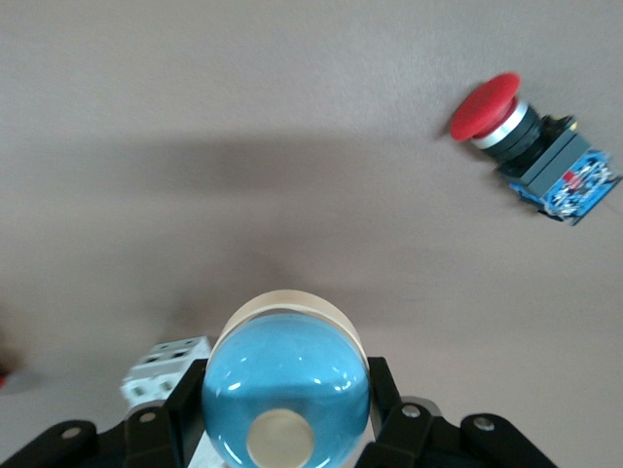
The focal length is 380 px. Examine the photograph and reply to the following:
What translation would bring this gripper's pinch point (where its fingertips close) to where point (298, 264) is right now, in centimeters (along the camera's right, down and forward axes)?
(0.2, -4.2, 6.5)

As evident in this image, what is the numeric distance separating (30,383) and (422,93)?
1.044ft

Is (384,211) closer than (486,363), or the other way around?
(384,211)

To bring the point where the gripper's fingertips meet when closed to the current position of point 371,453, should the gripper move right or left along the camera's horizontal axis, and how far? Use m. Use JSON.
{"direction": "right", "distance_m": 0.024}

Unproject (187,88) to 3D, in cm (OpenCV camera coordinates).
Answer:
(-6.8, -8.0, 20.2)

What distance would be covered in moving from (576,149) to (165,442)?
7.99 inches

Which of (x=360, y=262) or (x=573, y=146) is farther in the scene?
(x=360, y=262)

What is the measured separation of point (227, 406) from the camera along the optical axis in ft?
0.381

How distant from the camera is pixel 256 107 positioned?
204mm

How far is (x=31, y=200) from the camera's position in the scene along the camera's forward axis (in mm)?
223

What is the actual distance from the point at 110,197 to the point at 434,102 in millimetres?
192

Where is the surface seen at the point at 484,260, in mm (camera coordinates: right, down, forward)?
(101, 15, 223)

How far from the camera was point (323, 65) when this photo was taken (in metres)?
0.196

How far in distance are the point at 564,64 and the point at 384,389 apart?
185mm

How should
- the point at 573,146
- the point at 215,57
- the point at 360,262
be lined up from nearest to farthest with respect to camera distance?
the point at 573,146, the point at 215,57, the point at 360,262

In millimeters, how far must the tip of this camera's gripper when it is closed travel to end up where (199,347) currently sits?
95

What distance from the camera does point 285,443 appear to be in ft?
0.362

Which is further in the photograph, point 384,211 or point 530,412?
point 530,412

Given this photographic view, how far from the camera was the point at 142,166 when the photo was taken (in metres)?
0.215

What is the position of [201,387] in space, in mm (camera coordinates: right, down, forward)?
(-40, 54, 133)

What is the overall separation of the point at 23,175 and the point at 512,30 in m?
0.280

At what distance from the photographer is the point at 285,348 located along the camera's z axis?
0.119 m

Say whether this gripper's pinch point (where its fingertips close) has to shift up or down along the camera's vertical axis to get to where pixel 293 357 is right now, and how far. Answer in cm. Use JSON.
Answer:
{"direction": "up", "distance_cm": 2.2}

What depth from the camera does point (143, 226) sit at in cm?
22.6

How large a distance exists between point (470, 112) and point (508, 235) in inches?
3.11

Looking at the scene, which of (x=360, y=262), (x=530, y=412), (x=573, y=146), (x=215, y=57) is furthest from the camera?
(x=530, y=412)

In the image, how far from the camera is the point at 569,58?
0.190 m
